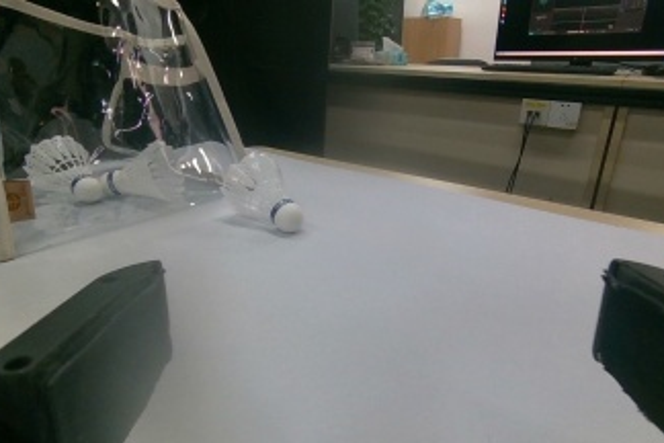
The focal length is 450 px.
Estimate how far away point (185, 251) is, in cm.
35.4
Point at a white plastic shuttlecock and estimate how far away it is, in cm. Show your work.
Position in the image: (253, 187)
Edges: (238, 211), (283, 186)
Apparent size = √((283 - 238)² + (211 - 186)²) = 51 px
True size ≈ 4.6 cm
Depth = focal length · true size / apparent size = 450 · 4.6 / 51 = 40.6 cm
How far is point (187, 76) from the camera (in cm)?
42.3
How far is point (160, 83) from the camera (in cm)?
41.0
